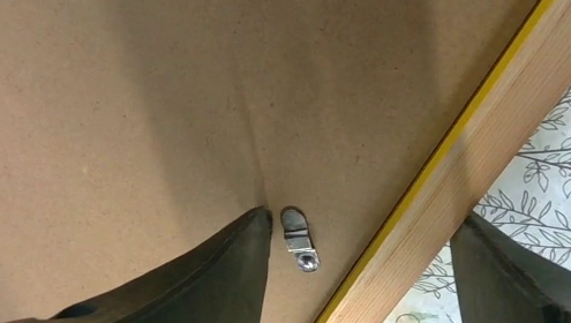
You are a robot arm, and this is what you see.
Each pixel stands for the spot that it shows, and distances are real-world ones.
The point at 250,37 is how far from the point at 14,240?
0.116 meters
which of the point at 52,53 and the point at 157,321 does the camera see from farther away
The point at 52,53
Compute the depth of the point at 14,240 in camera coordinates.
0.185 meters
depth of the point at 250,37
0.130 meters
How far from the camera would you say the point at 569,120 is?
0.125 meters
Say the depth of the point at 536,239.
0.144 meters
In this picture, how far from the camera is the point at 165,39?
0.136 meters
